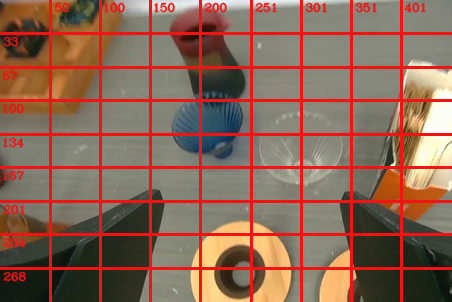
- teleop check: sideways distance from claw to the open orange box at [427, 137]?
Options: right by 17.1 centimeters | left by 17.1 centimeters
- right by 17.1 centimeters
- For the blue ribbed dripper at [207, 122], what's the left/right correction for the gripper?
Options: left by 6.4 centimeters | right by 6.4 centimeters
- left by 6.4 centimeters
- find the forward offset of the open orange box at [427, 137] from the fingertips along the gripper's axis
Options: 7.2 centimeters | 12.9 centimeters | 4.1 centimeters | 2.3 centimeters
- 12.9 centimeters
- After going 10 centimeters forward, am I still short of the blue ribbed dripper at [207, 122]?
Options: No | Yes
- Yes
